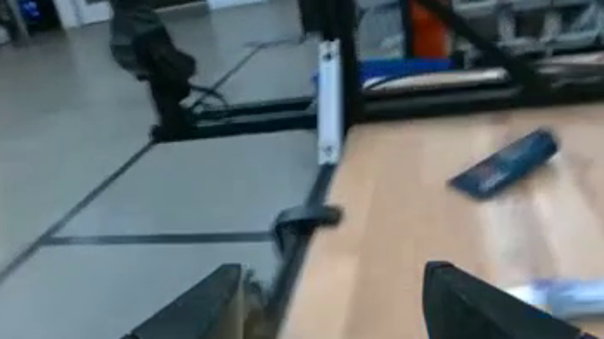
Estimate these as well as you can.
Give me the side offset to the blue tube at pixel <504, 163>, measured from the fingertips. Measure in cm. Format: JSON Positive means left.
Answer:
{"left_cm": -19}
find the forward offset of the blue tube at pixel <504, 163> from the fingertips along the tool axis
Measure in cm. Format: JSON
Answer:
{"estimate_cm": 39}
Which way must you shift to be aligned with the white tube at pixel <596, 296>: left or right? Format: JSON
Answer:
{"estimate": "right"}
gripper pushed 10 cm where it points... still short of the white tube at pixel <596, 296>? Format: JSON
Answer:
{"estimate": true}
